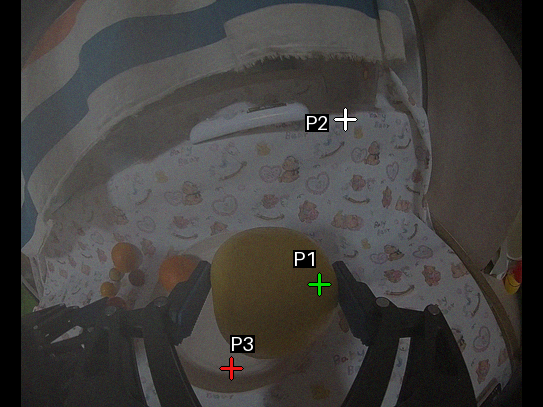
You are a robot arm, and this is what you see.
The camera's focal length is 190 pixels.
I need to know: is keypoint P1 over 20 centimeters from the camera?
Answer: Nope.
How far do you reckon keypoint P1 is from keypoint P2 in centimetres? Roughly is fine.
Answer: 21 centimeters.
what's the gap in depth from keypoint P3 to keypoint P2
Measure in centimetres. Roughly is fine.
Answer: 8 centimeters.
